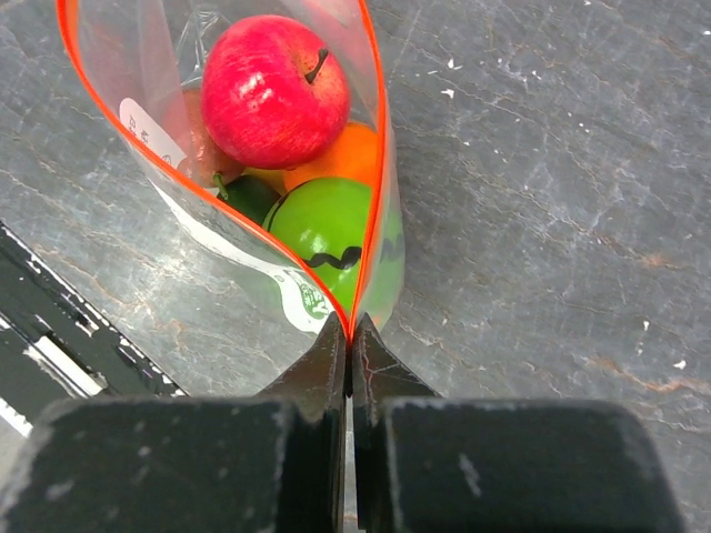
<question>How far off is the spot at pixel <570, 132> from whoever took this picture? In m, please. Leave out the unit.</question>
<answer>0.373</answer>
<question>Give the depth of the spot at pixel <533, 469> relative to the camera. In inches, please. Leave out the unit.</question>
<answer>1.2</answer>
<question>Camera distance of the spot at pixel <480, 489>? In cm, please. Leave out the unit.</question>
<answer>3.0</answer>
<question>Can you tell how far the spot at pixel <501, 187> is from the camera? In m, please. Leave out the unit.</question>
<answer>0.374</answer>
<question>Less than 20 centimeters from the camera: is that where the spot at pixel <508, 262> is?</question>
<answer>no</answer>
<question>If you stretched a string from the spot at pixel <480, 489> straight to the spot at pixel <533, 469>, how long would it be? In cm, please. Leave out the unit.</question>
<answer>0.4</answer>
